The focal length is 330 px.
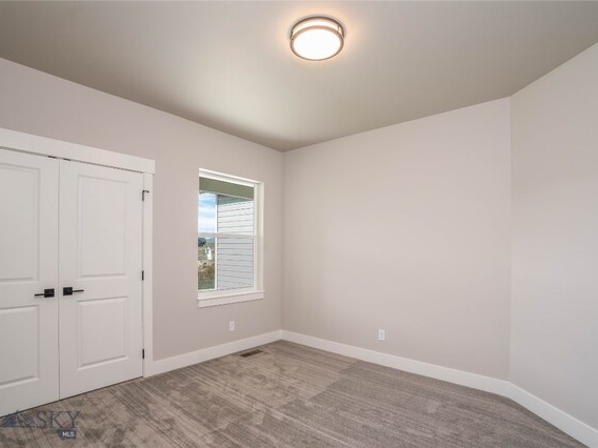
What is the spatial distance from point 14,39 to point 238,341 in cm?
381

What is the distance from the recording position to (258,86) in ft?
10.1

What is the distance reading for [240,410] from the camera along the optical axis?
2802mm

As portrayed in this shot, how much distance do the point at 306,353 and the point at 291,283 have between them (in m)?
1.08

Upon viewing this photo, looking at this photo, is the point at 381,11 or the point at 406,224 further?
the point at 406,224

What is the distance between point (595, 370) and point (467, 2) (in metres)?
2.66

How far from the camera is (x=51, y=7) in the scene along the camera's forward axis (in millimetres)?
2044

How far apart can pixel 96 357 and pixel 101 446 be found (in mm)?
1047

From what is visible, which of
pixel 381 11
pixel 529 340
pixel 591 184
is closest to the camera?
pixel 381 11

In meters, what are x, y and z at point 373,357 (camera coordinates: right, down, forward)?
(0.91, 1.63, 4.08)

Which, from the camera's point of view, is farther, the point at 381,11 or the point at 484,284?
the point at 484,284

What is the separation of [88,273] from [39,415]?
1.18 metres

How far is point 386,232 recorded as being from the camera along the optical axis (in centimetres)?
407

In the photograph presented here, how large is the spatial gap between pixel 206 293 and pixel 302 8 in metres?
3.38

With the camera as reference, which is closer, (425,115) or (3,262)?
(3,262)

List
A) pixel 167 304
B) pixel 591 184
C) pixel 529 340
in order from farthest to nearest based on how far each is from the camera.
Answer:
pixel 167 304 → pixel 529 340 → pixel 591 184

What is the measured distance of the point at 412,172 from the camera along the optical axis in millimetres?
3903

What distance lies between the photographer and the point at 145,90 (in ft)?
10.3

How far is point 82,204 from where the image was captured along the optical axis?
9.99 ft

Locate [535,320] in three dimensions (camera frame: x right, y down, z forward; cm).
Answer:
(206, 84, 295)

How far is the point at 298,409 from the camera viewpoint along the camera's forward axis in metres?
2.84

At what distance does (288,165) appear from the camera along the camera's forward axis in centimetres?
517

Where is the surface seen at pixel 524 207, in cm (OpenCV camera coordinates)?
(208, -15, 311)
